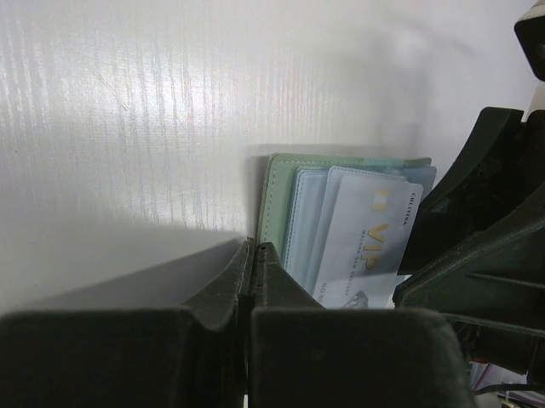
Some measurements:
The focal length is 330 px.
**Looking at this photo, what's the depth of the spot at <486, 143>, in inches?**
Roughly 7.3 in

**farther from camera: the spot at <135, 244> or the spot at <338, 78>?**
The spot at <338, 78>

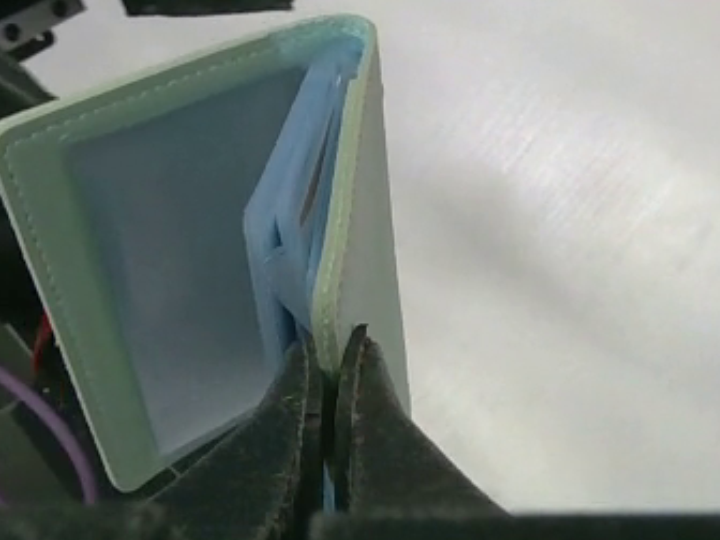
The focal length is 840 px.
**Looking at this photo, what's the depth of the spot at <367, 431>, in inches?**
Roughly 4.0 in

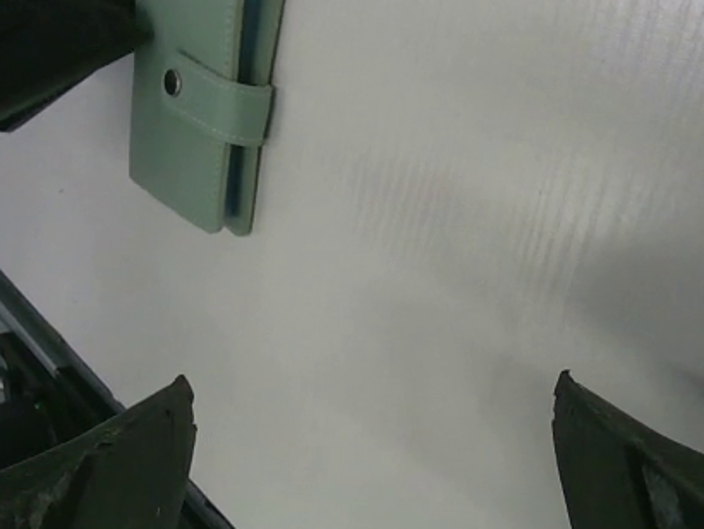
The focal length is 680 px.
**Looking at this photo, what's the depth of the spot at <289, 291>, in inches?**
Roughly 10.5 in

